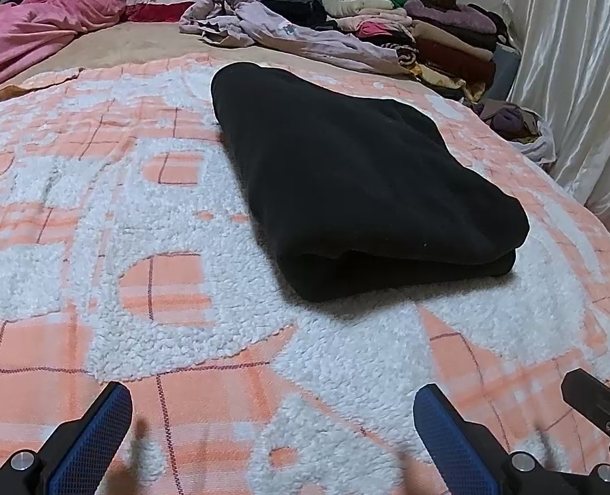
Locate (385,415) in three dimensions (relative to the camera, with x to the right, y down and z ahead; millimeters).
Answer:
(36, 71, 137)

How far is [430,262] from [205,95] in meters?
0.349

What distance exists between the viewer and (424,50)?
5.005ft

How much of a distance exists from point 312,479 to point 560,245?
357mm

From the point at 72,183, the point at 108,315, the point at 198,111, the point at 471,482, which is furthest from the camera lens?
the point at 198,111

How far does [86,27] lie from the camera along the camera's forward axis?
0.925 meters

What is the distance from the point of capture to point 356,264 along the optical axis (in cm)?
17.3

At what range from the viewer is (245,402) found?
0.418ft

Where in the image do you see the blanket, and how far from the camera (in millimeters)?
(174, 281), 168 millimeters

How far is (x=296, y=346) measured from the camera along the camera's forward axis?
153mm

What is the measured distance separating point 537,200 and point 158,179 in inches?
17.85

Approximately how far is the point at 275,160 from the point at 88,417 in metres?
0.159

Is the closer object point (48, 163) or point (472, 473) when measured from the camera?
point (472, 473)

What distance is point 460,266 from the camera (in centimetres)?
21.1

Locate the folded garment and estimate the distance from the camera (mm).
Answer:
(362, 189), 180 mm

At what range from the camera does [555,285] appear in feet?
0.819

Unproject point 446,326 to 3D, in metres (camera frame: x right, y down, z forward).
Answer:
(0.080, 0.042, 0.182)

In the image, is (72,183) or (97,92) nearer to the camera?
(72,183)

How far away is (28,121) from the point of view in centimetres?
29.9
